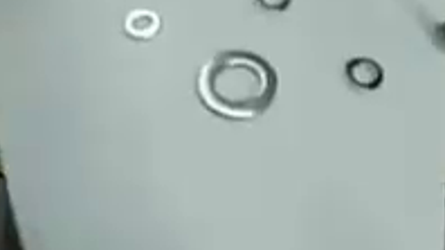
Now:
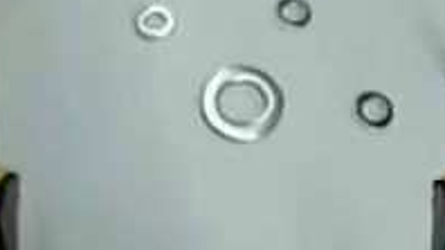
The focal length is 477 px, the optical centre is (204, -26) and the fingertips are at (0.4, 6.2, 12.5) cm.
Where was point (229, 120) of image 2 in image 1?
[225, 101]
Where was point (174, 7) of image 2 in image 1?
[158, 9]
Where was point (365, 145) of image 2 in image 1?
[358, 107]
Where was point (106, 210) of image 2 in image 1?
[117, 202]
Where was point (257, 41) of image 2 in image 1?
[241, 28]
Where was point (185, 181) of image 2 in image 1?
[191, 162]
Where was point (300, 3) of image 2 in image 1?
out of view
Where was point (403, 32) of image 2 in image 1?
[379, 1]
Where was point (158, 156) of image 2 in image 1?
[161, 143]
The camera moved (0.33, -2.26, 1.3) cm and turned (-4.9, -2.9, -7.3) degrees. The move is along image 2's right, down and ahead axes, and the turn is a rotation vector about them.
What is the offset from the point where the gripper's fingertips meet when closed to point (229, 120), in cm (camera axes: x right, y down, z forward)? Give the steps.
Match in image 1: (225, 101)
Lens distortion: small
With the camera's turn undone = (225, 101) rotated by (4.9, 2.9, 7.3) degrees = (235, 62)
Parallax in y = 62 - 120 = -58 px
Pixels from centre = 62 - (-26) = 88 px
Depth = (focal length * move down - pixels from centre * move ahead) / parallax = (477 * (-2.26) - 88 * 1.3) / (-58) = (-1078.02 - 114.4) / (-58) = -1192.42 / (-58) = 20.6 cm
Right of the camera ≈ 1.1 cm
Down from the camera ≈ 6.5 cm
From the fingertips = (right, down, depth) - fingertips = (1.1, 6.5, 20.6) - (0.4, 6.2, 12.5) = (0.7, 0.3, 8.1) cm
Between the fingers? no
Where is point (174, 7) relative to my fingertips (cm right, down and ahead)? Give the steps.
Match in image 1: (158, 9)
Lens distortion: small
With the camera's turn undone = (158, 9) rotated by (4.9, 2.9, 7.3) degrees = (181, -36)
Parallax in y = -36 - 7 = -43 px
Pixels from centre = -36 - (-26) = -10 px
Depth = (focal length * move down - pixels from centre * move ahead) / parallax = (477 * (-2.26) - (-10) * 1.3) / (-43) = (-1078.02 - (-13)) / (-43) = -1065.02 / (-43) = 24.8 cm
Right of the camera = (x - centre x) * depth / focal length = (174 - 204) * 24.8 / 477 = -1.6 cm
Down from the camera = (y - centre y) * depth / focal length = (7 - (-26)) * 24.8 / 477 = 1.7 cm
From the fingertips = (right, down, depth) - fingertips = (-1.6, 1.7, 24.8) - (0.4, 6.2, 12.5) = (-2.0, -4.5, 12.3) cm
Between the fingers? no
